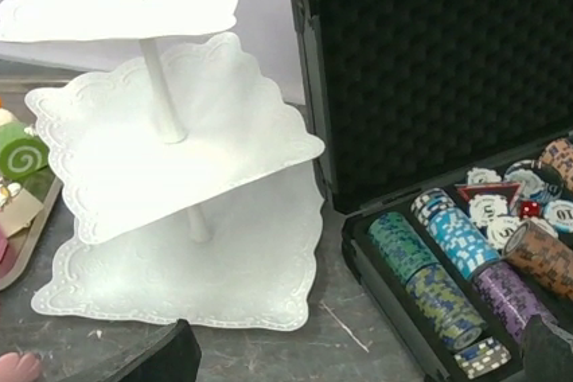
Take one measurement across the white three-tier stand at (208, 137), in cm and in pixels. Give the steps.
Actual size: about 22.1 cm
Edges: (42, 137), (315, 137)
Size in the image = 315 - 42 = 273 px
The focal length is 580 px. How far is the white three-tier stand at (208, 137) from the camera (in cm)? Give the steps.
Distance = focal length * actual size / size in the image = 580 * 22.1 / 273 = 47.0 cm
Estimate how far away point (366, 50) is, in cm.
45.6
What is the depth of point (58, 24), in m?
0.35
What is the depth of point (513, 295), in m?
0.47
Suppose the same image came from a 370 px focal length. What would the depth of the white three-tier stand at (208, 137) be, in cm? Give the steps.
Distance = focal length * actual size / size in the image = 370 * 22.1 / 273 = 30.0 cm
